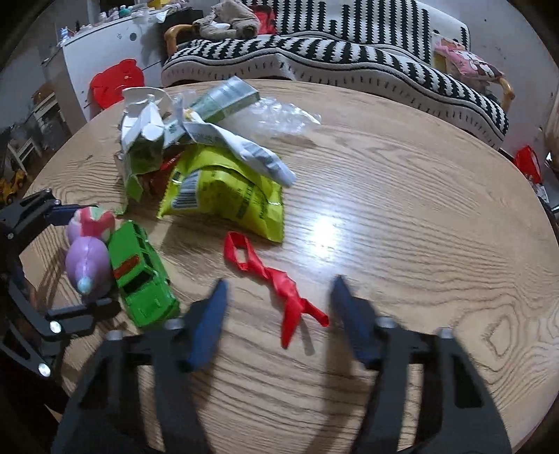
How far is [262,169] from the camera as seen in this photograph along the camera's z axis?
0.415 feet

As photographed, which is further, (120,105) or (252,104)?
(120,105)

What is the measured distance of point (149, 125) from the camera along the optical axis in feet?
0.41

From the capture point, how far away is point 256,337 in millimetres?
110

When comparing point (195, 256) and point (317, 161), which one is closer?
point (195, 256)

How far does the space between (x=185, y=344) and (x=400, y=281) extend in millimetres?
132

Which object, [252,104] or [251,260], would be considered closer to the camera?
[251,260]

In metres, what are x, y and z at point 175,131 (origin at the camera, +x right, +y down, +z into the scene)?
(-0.095, -0.088, 0.163)

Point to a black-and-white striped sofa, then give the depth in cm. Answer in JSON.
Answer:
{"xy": [349, 63], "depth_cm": 56.9}

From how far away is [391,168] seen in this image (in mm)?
192

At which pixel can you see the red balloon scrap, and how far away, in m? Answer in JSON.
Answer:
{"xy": [279, 279], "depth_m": 0.122}

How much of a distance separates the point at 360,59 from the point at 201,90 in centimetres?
59.6

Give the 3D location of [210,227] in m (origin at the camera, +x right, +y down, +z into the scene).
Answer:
(-0.052, -0.001, 0.154)

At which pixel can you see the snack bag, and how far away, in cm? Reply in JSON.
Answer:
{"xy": [223, 196], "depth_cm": 12.9}

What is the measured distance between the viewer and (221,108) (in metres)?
0.17

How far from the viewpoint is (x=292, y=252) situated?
0.463ft

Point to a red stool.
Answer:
(117, 82)

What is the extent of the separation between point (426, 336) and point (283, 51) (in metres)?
0.89

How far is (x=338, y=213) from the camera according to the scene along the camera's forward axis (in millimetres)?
159

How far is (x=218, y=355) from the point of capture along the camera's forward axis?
0.10 meters

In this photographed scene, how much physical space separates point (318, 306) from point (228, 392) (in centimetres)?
7.4
